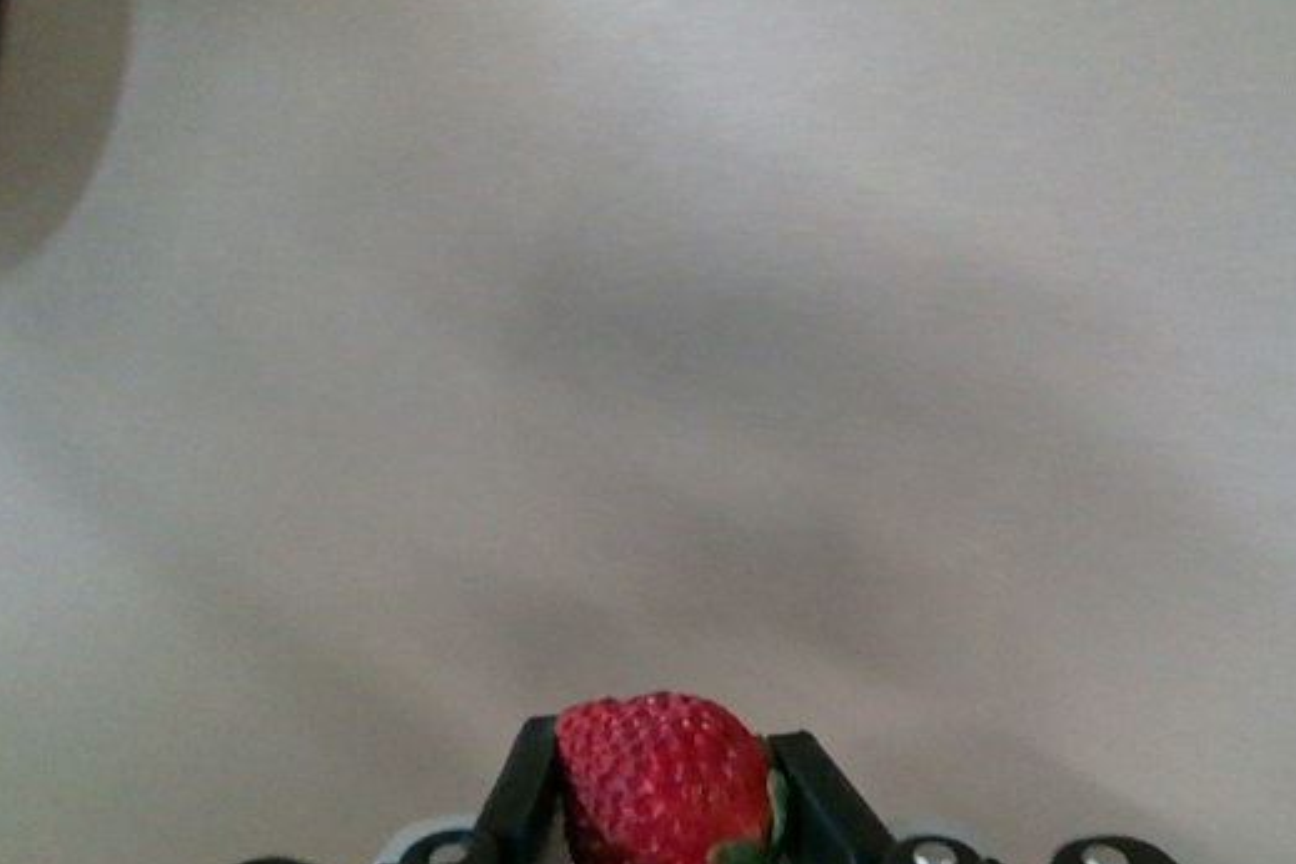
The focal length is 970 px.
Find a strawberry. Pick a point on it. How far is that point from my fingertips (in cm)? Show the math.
Where the fingertips would meet: pixel (679, 770), depth ≈ 16.4 cm
Strawberry: pixel (672, 787), depth ≈ 13.0 cm
Forward = object depth − fingertip depth = 13.0 − 16.4 = -3.4 cm
Right of the fingertips ≈ 0.1 cm
Down from the fingertips ≈ -1.0 cm
Straight-line distance = √(forward² + right² + down²) = √((-3.4)² + 0.1² + (-1.0)²) = 3.5 cm
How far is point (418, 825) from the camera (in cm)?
12.5
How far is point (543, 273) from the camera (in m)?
0.242
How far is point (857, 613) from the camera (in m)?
0.218
